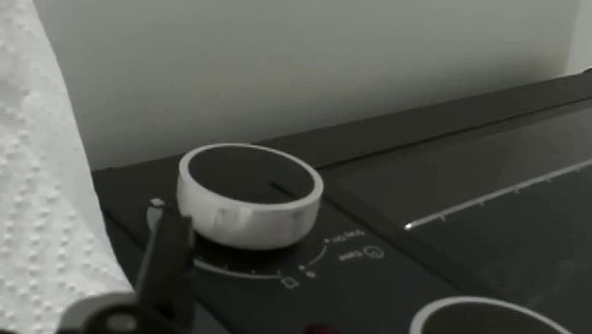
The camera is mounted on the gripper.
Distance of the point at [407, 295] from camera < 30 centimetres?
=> yes
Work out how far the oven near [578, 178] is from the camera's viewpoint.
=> 35.9 centimetres
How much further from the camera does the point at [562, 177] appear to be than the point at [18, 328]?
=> 16.1 centimetres
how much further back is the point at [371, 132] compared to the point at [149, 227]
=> 12.9 centimetres
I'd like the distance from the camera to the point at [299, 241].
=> 24.7 centimetres
